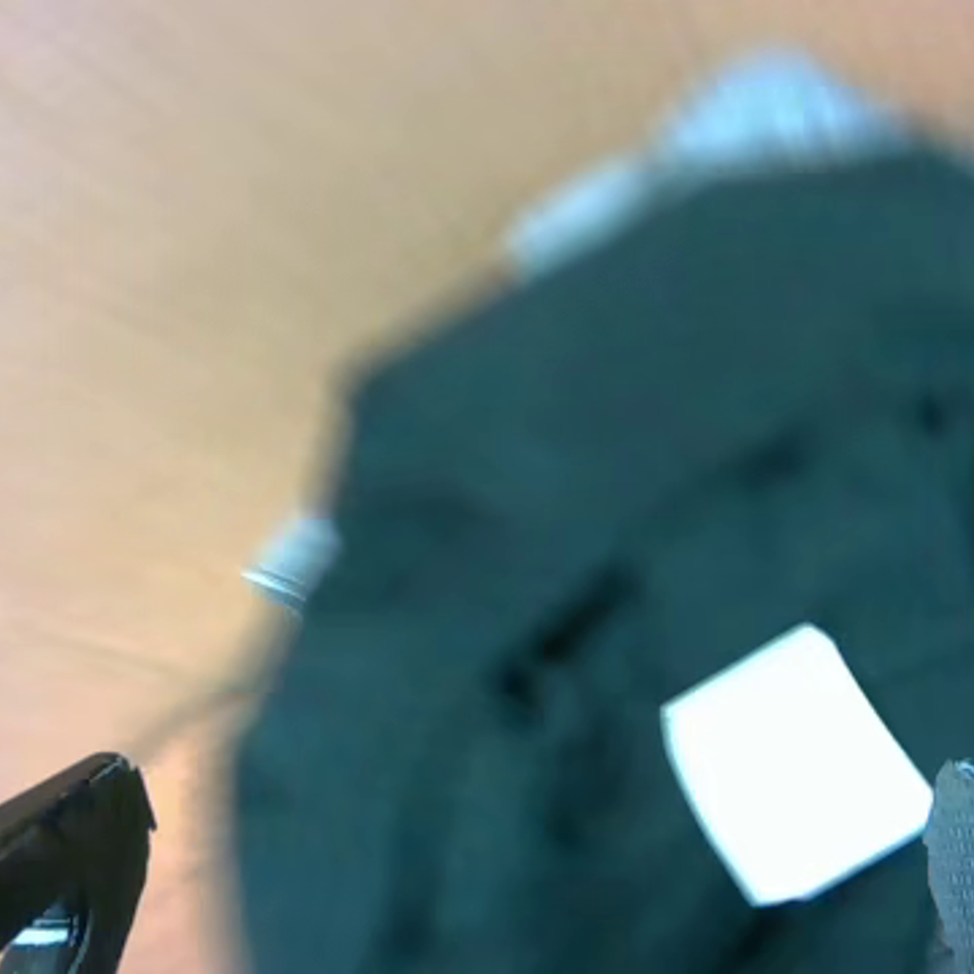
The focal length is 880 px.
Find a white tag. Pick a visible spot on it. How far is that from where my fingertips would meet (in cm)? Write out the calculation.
Where the fingertips would meet: at (534, 806), depth ≈ 9.5 cm
White tag: at (810, 796), depth ≈ 17.4 cm
Forward = object depth − fingertip depth = 17.4 − 9.5 = 7.9 cm
Right of the fingertips ≈ 5.5 cm
Down from the fingertips ≈ 2.7 cm
Distance = √(forward² + right² + down²) = √(7.9² + 5.5² + 2.7²) = 10.0 cm
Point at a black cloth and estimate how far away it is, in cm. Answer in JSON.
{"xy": [799, 418], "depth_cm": 20.4}
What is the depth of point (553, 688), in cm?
21.0
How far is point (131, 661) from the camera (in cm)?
42.5
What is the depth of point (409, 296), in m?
0.327
